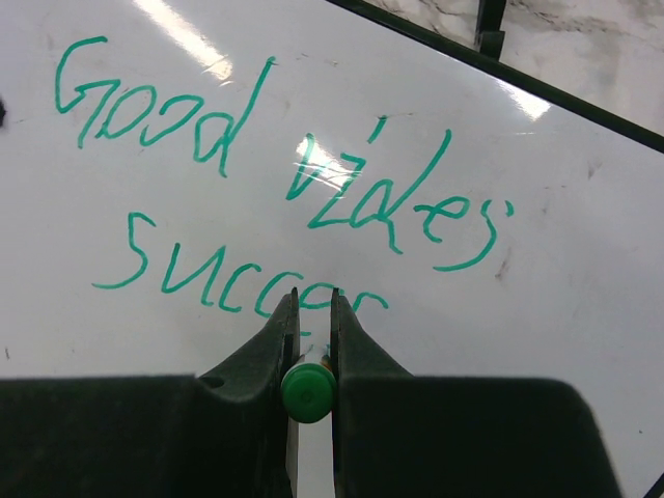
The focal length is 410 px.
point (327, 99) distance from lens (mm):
182
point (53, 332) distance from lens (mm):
236
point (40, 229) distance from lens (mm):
217
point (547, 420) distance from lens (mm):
34
